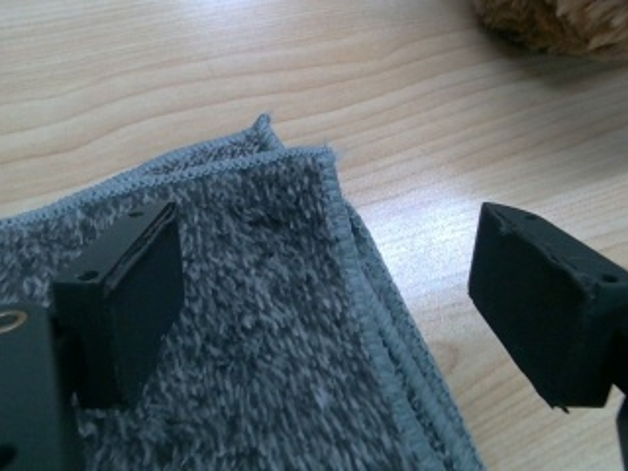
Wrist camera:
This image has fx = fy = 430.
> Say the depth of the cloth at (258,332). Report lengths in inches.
4.6
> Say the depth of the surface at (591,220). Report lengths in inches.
6.4
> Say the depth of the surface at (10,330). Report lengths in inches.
2.5
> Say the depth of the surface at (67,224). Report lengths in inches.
4.8
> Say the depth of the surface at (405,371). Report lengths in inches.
4.9
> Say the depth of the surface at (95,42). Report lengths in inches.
6.8
